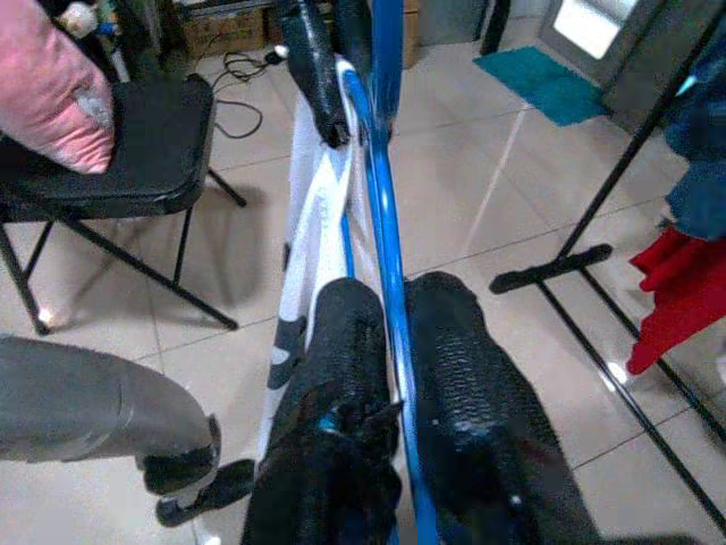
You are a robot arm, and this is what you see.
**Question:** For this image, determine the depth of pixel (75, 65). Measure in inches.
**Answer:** 31.2 in

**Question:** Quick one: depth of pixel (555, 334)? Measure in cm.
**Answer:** 111.1 cm

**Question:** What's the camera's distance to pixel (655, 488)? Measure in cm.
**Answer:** 91.1 cm

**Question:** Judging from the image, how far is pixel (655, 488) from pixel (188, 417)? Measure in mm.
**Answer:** 921 mm

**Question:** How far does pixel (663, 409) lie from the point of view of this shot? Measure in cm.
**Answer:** 103.7 cm

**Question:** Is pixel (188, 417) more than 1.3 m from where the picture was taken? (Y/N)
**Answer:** N

